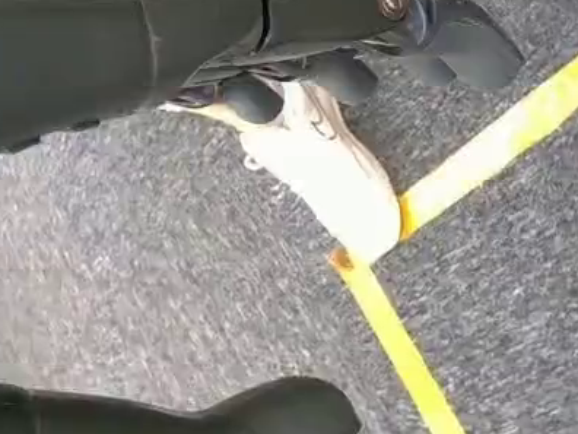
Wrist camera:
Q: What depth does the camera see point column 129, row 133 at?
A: 107.5 cm
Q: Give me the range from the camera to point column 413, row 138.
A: 69.1 cm
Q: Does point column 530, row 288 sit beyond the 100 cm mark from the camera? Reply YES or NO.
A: NO
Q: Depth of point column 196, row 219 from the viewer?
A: 96.4 cm
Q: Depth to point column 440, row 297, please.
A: 68.9 cm
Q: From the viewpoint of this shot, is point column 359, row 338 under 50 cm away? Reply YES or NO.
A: NO
